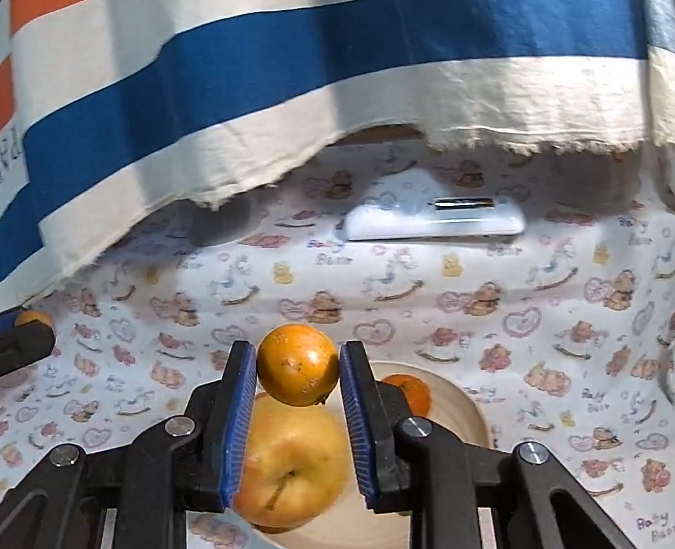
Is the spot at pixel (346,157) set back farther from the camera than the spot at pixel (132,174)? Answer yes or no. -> Yes
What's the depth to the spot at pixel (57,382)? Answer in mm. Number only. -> 397
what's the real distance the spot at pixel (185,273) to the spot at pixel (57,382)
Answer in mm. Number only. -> 275
